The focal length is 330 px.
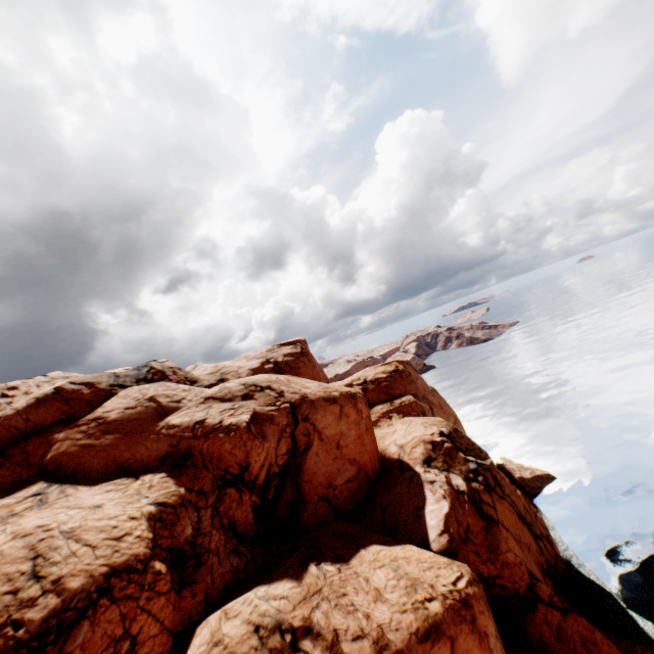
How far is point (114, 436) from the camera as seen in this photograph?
21.1 metres

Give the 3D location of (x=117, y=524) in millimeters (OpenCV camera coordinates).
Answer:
(-9387, 8839, 14617)

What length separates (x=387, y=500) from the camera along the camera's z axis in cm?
2498

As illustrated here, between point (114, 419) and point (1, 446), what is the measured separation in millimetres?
6306

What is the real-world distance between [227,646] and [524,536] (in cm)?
2300

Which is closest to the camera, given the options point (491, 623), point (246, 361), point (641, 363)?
point (491, 623)

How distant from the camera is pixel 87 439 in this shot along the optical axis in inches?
813

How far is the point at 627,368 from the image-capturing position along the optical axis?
202ft

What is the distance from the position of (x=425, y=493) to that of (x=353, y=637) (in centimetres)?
1171

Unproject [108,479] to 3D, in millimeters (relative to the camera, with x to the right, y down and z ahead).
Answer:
(-12823, 8979, 19219)

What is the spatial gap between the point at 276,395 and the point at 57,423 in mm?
14640

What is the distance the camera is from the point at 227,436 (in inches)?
827

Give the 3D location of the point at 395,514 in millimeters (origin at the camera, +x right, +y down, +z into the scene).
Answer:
(5016, 13637, 23781)

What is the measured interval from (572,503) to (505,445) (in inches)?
663

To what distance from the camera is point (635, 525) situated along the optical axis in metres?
30.6

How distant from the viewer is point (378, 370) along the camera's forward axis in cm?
5012

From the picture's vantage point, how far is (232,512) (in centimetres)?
1944

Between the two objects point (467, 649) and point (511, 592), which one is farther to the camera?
point (511, 592)

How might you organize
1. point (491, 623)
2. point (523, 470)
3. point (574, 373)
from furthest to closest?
point (574, 373), point (523, 470), point (491, 623)

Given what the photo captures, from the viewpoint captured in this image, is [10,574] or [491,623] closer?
[10,574]

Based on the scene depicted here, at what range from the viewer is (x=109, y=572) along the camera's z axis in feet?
41.0

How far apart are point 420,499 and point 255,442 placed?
1226cm

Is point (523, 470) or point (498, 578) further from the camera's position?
point (523, 470)
